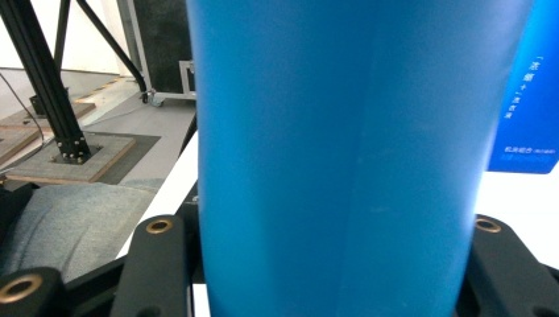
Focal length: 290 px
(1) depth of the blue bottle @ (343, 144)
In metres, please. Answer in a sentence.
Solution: The estimated depth of the blue bottle @ (343, 144) from the camera is 0.045 m.
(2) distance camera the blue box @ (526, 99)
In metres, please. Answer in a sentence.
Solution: The blue box @ (526, 99) lies at roughly 0.249 m from the camera.
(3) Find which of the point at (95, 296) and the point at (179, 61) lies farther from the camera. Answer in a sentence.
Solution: In terms of distance to the camera, between the point at (95, 296) and the point at (179, 61) the larger belongs to the point at (179, 61).
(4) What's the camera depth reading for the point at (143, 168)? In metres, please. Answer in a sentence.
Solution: The range from the camera to the point at (143, 168) is 1.348 m.
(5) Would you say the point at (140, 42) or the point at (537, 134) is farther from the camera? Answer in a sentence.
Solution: When the point at (140, 42) and the point at (537, 134) are compared by camera distance, the farther is the point at (140, 42).
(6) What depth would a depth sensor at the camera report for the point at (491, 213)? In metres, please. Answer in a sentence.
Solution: Relative to the camera, the point at (491, 213) sits at a depth of 0.240 m.
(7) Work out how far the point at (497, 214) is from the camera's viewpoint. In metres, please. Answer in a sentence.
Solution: The point at (497, 214) lies at roughly 0.239 m from the camera.
